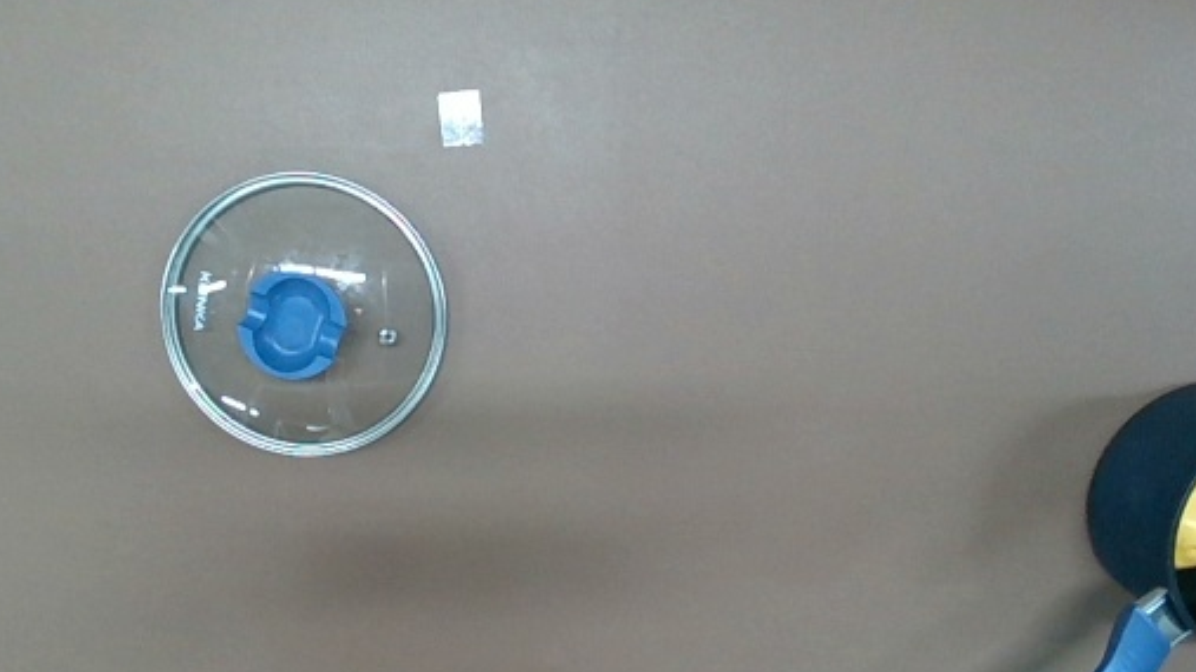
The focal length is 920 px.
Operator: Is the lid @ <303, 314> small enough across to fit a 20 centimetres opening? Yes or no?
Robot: yes
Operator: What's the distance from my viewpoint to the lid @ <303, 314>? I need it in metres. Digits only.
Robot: 0.532
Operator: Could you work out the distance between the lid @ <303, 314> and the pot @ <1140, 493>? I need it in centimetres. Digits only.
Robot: 52.5
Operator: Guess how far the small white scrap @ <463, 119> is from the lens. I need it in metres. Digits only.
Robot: 0.533
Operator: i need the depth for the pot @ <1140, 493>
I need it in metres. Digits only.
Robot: 0.564
